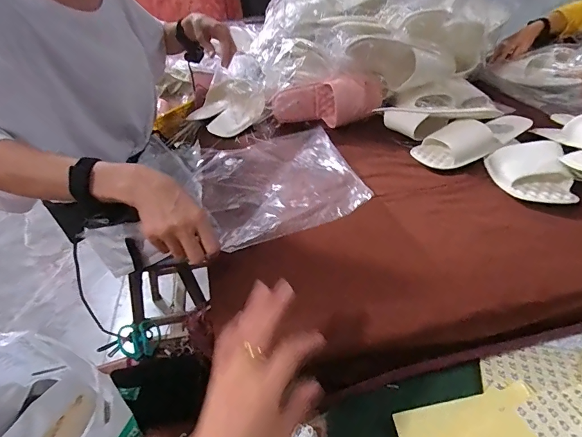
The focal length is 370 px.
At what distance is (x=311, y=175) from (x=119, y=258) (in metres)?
0.546

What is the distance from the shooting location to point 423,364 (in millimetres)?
434

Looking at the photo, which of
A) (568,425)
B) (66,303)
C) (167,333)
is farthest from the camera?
(66,303)

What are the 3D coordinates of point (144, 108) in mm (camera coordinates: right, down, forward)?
(-323, -241, 815)

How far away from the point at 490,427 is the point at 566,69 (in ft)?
2.678

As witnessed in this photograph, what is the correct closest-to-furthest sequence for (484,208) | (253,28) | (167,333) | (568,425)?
1. (568,425)
2. (484,208)
3. (167,333)
4. (253,28)

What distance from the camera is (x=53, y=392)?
58.7cm

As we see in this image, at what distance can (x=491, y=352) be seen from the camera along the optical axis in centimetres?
46.7

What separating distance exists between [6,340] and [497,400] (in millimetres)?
615

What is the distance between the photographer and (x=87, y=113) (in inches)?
27.05

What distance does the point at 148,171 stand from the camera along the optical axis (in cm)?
44.2

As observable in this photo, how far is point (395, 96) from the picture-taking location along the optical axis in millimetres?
820

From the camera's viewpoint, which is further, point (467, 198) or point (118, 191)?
point (467, 198)

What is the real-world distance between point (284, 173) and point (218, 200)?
13.4cm

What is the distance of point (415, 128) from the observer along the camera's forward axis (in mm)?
692

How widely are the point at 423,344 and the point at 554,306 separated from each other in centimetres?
16.5

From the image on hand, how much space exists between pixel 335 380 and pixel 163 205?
11.09 inches

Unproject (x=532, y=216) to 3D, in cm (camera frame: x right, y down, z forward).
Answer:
(35.1, -0.2, 54.0)

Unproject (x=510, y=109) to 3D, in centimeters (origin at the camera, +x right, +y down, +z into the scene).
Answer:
(50.8, -25.2, 85.7)

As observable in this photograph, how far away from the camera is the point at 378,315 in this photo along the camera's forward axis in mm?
426

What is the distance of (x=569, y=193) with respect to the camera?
1.800 ft

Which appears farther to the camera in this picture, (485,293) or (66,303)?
(66,303)

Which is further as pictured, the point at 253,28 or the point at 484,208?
the point at 253,28
